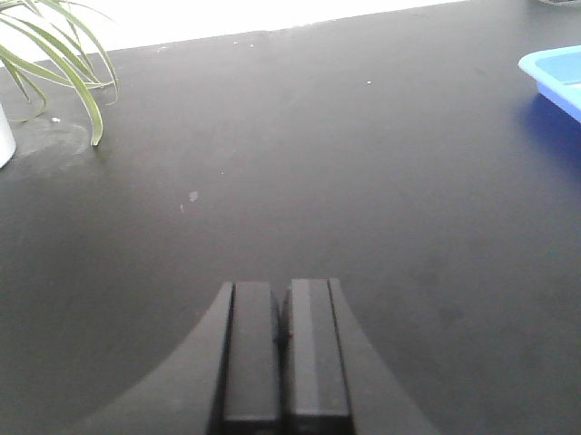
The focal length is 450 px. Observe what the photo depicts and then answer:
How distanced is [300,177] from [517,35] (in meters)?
0.415

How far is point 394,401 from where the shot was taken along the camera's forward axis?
7.3cm

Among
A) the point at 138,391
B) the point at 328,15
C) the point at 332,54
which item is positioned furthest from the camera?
the point at 328,15

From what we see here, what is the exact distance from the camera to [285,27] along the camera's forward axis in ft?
2.540

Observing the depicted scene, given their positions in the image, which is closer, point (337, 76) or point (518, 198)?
point (518, 198)

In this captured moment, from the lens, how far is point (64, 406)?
0.249 metres

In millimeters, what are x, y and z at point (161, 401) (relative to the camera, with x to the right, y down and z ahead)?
(-19, 32, 70)

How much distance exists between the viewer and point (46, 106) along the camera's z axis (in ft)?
2.024

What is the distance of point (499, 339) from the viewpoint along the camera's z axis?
248 mm

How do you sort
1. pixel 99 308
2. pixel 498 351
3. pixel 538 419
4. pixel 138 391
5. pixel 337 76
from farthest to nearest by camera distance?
pixel 337 76
pixel 99 308
pixel 498 351
pixel 538 419
pixel 138 391

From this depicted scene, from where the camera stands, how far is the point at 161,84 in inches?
24.79

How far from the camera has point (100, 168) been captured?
462mm

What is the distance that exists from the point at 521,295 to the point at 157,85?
1.742ft

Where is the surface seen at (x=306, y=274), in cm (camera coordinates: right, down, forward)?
(1.7, 5.2, 30.6)

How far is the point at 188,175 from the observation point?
1.405ft

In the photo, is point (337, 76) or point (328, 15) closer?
point (337, 76)

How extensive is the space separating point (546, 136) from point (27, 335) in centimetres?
44.2

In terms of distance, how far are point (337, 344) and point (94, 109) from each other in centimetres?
50.5

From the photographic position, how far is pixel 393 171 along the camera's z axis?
389mm

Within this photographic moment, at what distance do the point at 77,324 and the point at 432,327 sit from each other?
0.738ft

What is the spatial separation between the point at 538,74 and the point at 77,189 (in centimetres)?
46.1

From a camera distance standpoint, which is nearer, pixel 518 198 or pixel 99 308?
pixel 99 308

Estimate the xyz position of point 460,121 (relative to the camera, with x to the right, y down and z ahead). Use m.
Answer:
(0.176, -0.076, 0.441)
